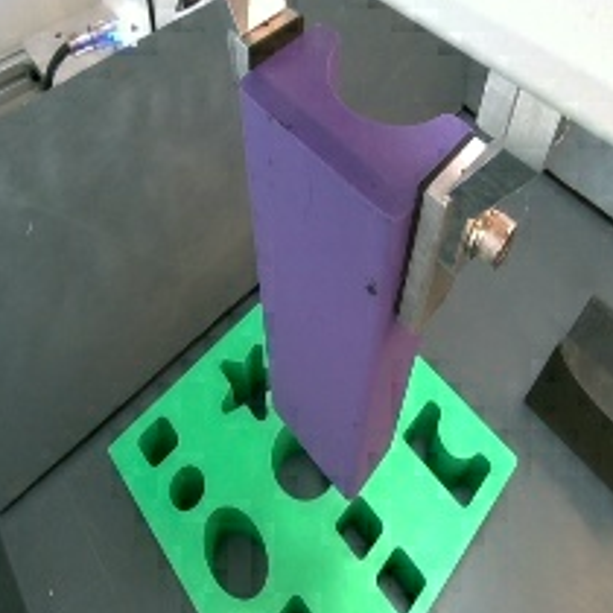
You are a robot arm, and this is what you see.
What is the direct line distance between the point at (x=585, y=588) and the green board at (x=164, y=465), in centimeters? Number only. 33.8
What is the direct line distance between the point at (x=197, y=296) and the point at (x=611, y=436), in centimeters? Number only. 37.6
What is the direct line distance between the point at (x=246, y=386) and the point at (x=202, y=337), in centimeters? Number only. 7.8
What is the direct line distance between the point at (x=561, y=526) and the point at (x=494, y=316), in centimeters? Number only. 16.5
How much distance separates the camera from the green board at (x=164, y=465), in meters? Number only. 0.350
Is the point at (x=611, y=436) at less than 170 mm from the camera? no
